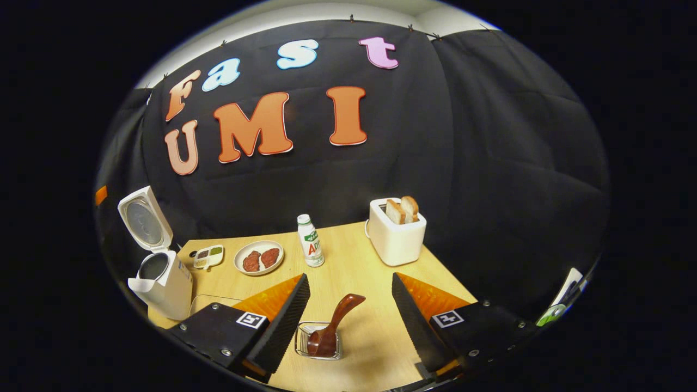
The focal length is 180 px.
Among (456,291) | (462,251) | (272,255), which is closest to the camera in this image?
(456,291)

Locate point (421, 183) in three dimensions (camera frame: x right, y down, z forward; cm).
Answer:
(35.5, -8.7, 81.5)

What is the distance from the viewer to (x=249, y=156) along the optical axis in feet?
2.139

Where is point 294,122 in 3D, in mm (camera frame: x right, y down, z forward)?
(-230, -362, 630)

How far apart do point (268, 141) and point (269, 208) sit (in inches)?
13.83

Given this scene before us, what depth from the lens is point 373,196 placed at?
0.829 m

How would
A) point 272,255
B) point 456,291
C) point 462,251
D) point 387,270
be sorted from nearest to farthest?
point 456,291
point 387,270
point 272,255
point 462,251

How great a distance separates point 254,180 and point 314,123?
0.391 m

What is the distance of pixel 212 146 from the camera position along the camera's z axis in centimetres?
58.9

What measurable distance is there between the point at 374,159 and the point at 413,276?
56.1cm

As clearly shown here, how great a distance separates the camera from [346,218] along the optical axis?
0.853 meters

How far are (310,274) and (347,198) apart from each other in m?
0.431

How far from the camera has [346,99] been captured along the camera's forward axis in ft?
2.038

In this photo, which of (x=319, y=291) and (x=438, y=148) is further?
(x=438, y=148)

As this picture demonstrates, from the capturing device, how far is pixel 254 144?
632mm

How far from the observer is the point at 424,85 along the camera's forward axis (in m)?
0.614

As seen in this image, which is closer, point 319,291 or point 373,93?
point 319,291

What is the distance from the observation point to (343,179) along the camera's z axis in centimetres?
77.1

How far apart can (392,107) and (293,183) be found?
590 mm

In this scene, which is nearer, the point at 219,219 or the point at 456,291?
the point at 456,291

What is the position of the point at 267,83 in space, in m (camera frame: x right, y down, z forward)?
(-0.358, -0.571, 0.524)

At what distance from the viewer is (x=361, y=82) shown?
59.5 centimetres

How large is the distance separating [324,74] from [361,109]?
24.9cm
